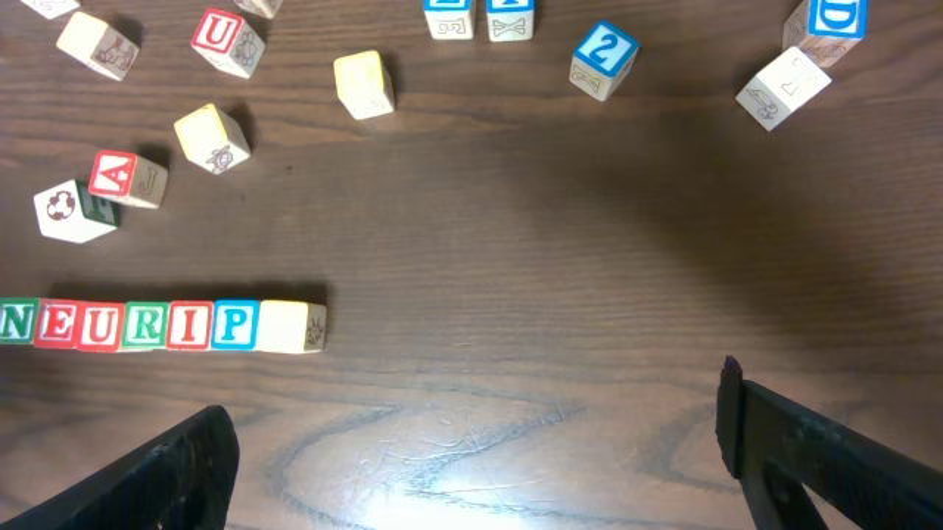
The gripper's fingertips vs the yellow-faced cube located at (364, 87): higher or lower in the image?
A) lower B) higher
A) lower
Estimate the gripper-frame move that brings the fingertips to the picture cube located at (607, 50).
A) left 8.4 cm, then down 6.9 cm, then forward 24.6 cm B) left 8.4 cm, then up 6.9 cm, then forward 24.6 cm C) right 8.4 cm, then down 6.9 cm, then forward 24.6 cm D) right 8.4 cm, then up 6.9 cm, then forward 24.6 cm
D) right 8.4 cm, then up 6.9 cm, then forward 24.6 cm
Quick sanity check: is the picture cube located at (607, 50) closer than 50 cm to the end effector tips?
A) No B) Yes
B) Yes
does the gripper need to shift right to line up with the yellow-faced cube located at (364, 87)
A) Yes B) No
B) No
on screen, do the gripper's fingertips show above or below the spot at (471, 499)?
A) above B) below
A) above
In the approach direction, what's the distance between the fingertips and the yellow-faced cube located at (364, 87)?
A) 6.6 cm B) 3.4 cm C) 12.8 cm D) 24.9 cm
D) 24.9 cm
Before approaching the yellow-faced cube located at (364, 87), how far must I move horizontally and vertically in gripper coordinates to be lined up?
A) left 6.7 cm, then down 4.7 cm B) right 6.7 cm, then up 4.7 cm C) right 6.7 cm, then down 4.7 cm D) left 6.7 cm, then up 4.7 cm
D) left 6.7 cm, then up 4.7 cm
